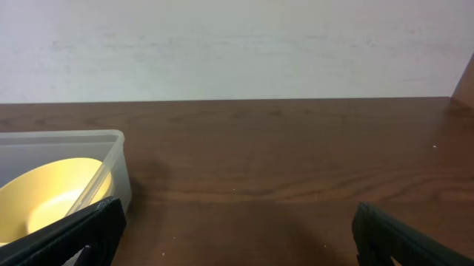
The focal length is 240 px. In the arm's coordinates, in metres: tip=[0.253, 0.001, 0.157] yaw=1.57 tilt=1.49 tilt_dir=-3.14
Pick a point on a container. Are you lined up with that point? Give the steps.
Container: pixel (111, 170)
Going straight down, the gripper lands: below the picture
Gap right in the picture ≈ -0.145 m
Gap up in the picture ≈ 0.147 m
Picture right, in the arm's axes = (cos(yaw), sin(yaw)) = (cos(1.57), sin(1.57)) = (0.001, 1.000)
Picture up, in the arm's axes = (-sin(yaw), cos(yaw)) = (-1.000, 0.001)
Move = gap right × picture right + gap up × picture up = -0.145 × (0.001, 1.000) + 0.147 × (-1.000, 0.001) = (-0.147, -0.145) m
Target = tip + move = (0.253, 0.001) + (-0.147, -0.145) = (0.106, -0.144) m
Distance to move = √((-0.147)² + (-0.145)²) = 0.206 m
Lined up (within 0.02 m)? 0.206 ≥ 0.02, so no
